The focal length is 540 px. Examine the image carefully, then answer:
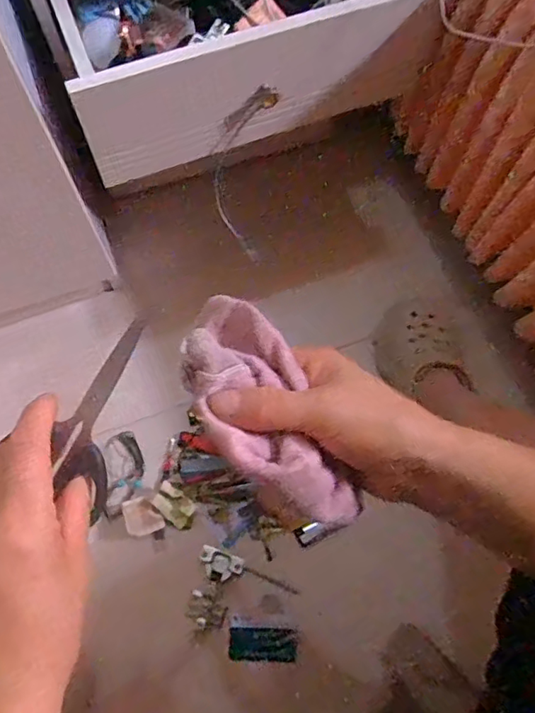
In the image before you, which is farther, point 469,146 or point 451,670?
point 469,146

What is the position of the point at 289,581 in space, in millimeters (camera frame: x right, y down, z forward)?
(28, 295, 729)

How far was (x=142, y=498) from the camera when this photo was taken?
76.2cm

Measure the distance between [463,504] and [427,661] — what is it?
0.48 meters

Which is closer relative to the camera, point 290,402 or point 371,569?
point 290,402

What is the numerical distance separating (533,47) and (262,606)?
2.456ft

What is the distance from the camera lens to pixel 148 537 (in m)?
0.75

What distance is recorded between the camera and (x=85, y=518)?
0.28 m

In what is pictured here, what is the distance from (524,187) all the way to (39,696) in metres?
0.73

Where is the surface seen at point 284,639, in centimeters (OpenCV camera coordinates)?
(2.1, 36.4, 71.6)

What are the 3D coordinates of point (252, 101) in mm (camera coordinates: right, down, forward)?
(-18, -298, 616)

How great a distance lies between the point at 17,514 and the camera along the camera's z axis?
0.767ft

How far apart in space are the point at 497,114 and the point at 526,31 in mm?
97

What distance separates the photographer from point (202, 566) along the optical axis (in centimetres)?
74.5

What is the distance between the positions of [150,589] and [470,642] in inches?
15.72

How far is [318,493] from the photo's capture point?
0.865 ft

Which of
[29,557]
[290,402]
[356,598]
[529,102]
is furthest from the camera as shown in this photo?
[356,598]

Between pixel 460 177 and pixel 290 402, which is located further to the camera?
pixel 460 177

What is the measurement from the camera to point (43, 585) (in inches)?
9.33

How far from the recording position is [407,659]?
66.9cm

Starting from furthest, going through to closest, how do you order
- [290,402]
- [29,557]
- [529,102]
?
[529,102] → [290,402] → [29,557]

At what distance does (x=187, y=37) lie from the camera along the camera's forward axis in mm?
611

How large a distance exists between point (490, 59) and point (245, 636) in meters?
0.77
